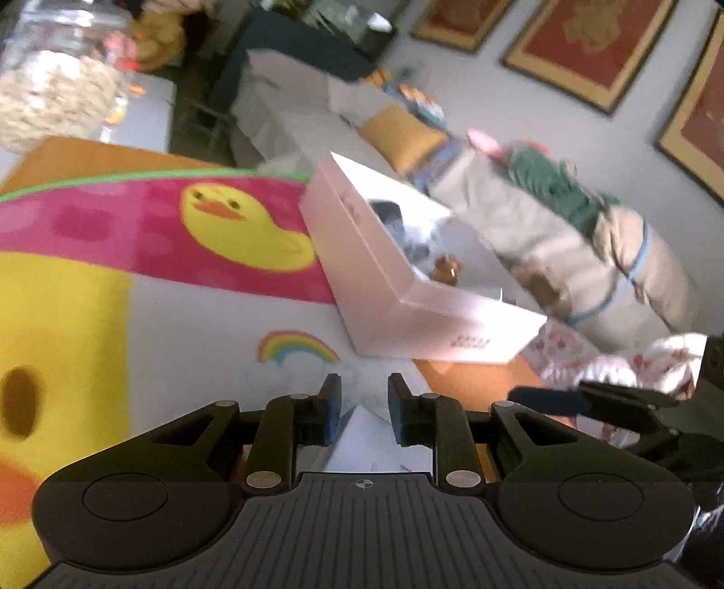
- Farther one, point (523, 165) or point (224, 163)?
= point (224, 163)
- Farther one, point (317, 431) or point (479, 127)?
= point (479, 127)
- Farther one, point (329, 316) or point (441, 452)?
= point (329, 316)
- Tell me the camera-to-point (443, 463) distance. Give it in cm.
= 6.5
